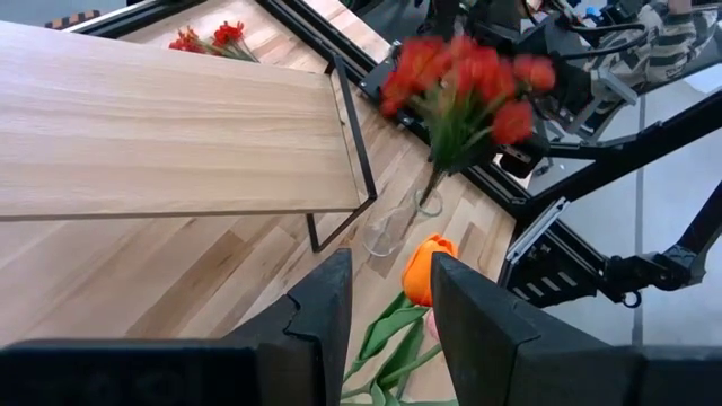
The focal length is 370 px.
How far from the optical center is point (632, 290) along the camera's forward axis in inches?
28.71

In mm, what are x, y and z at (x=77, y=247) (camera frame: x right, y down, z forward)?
(-320, 47, 404)

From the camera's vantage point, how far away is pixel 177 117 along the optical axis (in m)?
0.366

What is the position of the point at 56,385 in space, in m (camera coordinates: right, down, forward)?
(-0.029, 0.017, 0.035)

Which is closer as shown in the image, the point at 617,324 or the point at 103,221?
the point at 103,221

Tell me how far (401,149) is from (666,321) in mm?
2532

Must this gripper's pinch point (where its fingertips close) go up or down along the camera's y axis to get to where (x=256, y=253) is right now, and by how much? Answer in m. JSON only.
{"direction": "down", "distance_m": 0.045}

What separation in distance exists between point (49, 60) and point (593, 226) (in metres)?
2.740

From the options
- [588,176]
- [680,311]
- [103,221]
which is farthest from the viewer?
[680,311]

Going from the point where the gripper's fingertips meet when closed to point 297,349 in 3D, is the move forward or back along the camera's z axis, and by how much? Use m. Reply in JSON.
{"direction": "back", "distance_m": 0.054}

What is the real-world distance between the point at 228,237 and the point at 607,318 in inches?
89.11

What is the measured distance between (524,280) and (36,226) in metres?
0.867

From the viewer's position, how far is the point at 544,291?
0.826 meters

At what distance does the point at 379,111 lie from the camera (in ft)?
2.372

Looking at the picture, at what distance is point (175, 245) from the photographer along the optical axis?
0.450 m

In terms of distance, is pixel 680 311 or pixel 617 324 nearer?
pixel 617 324

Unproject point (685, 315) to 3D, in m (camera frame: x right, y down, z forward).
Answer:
(2.116, 0.721, 2.376)

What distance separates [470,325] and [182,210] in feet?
1.031

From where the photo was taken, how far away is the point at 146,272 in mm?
423

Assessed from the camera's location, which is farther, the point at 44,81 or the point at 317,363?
the point at 44,81

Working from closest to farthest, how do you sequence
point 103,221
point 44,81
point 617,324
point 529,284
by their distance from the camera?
point 44,81 → point 103,221 → point 529,284 → point 617,324

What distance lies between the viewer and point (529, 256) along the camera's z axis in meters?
0.809

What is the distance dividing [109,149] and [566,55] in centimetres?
49.5

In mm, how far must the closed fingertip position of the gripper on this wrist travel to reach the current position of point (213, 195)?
284

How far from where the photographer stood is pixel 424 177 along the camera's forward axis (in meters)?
0.695

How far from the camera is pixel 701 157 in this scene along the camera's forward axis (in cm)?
371.5

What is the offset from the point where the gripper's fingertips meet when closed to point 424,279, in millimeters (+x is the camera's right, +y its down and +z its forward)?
(28, 27, 118)
